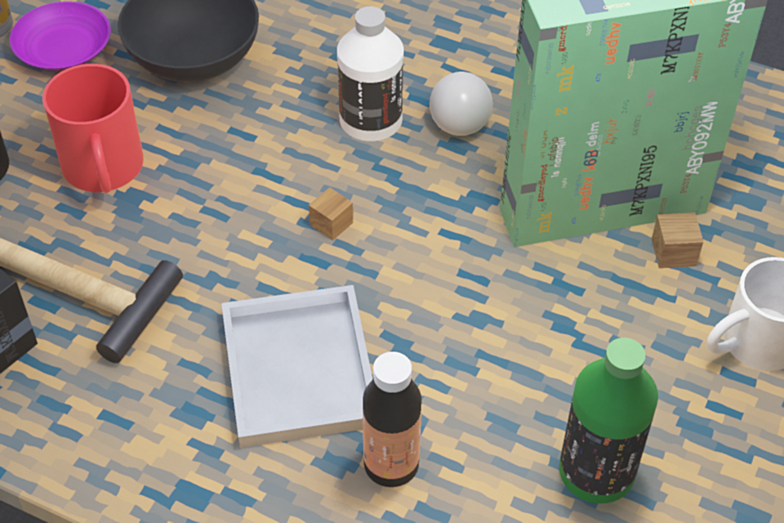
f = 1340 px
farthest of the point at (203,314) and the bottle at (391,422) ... the point at (203,314)
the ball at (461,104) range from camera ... 139 cm
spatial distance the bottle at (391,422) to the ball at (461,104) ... 42 cm
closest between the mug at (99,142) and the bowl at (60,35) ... the mug
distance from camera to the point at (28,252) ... 130 cm
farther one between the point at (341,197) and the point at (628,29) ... the point at (341,197)
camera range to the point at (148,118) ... 145 cm
